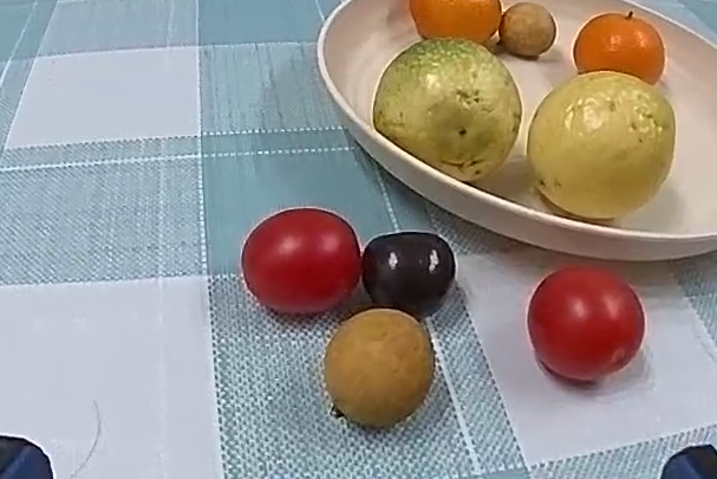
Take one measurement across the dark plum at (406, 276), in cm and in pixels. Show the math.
Real span: about 2.5 cm
Endpoints: (360, 276), (453, 278)
Span in pixels = sqrt((453 - 360)^2 + (278 - 276)^2) = 93 px
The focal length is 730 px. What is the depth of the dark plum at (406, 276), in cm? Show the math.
Distance from the camera = focal length * real span / span in pixels = 730 * 2.5 / 93 = 19.6 cm
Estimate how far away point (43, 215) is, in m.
0.225
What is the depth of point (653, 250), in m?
0.202
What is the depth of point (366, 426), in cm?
17.7
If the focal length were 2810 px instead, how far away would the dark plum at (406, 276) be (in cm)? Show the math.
Distance from the camera = focal length * real span / span in pixels = 2810 * 2.5 / 93 = 75.5 cm
